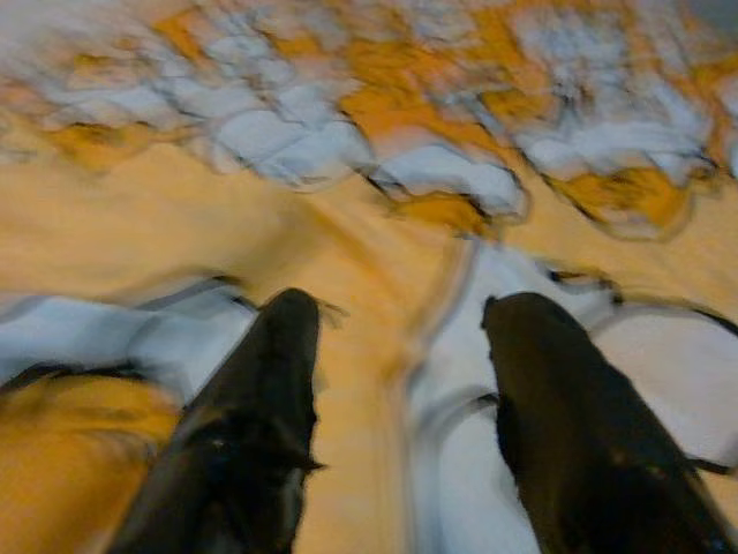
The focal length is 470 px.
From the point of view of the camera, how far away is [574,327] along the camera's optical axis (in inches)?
3.25

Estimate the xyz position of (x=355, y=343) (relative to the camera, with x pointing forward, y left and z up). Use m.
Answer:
(0.245, 0.005, -0.036)

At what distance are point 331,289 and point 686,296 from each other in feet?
0.727

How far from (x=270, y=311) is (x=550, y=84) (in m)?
0.549

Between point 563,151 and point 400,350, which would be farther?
point 563,151

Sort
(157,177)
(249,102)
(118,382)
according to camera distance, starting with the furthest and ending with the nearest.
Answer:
(249,102) → (157,177) → (118,382)

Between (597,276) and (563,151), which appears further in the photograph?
(563,151)

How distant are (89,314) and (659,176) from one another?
1.406ft

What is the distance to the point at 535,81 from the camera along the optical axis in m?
0.539

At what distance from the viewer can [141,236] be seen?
0.250m

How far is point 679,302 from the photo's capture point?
27.0 cm

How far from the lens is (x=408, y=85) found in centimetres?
52.0

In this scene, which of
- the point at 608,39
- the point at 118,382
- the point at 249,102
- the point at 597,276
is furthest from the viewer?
the point at 608,39

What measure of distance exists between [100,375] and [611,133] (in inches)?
18.52

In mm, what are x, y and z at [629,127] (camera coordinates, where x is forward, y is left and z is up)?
(461, -262, 146)

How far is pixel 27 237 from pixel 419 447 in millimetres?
223

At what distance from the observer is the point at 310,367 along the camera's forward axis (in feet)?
0.276

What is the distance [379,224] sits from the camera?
1.032ft

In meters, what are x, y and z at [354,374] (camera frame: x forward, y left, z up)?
(0.231, 0.005, -0.049)

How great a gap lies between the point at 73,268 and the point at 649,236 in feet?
1.197

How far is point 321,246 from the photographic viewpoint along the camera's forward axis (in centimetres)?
29.8

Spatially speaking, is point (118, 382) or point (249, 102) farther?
point (249, 102)

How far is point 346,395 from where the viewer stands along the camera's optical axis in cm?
22.1
